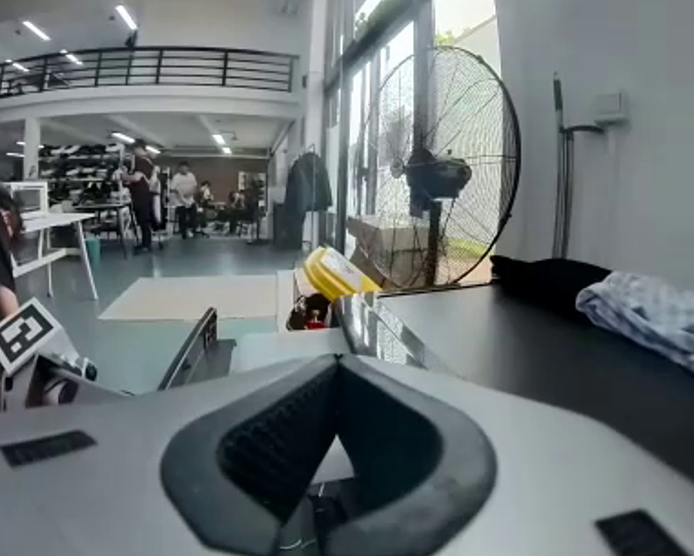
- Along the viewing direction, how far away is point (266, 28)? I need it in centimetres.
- Roughly 405.3 centimetres from the viewpoint.
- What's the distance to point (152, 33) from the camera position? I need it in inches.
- It's 132.8 inches away.
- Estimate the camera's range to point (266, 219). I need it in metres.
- Somewhere near 5.185 metres.
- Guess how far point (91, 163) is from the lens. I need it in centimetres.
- Maybe 394.0 centimetres.
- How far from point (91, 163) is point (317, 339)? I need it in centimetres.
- 664.3 centimetres
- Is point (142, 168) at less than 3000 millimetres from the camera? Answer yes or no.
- No
